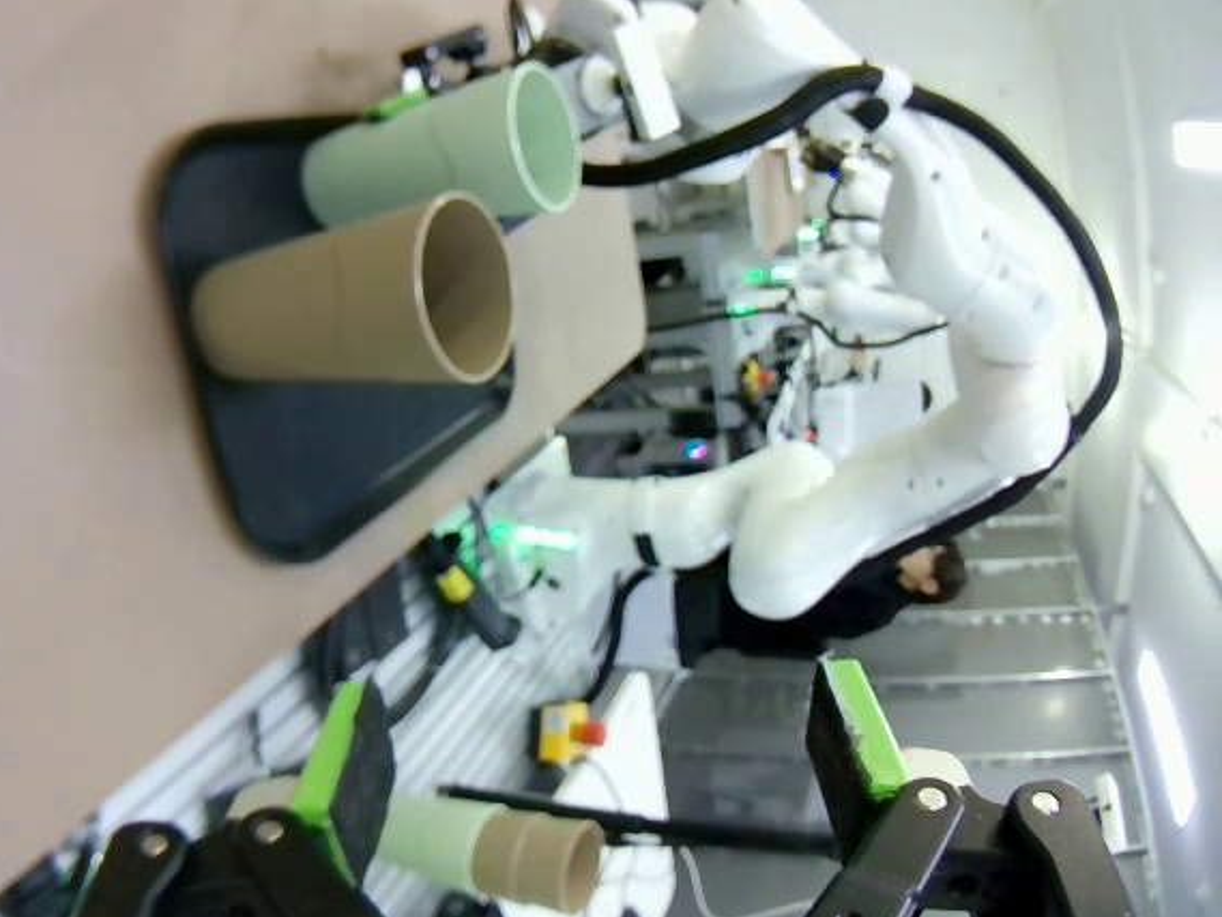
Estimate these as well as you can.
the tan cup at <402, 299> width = 2.8 in
